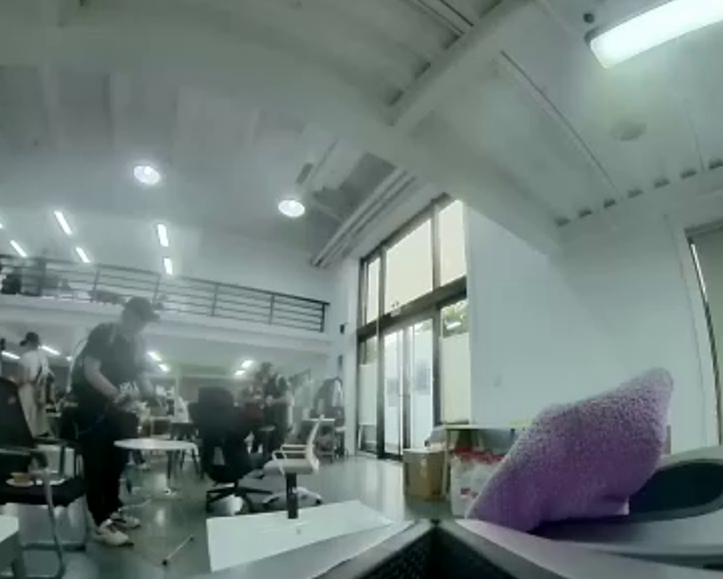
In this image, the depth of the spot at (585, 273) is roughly 228 cm.
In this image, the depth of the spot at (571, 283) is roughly 237 cm.
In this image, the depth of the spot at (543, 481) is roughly 8 cm.
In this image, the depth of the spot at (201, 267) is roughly 607 cm.
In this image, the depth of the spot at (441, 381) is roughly 390 cm.
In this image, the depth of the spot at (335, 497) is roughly 249 cm.
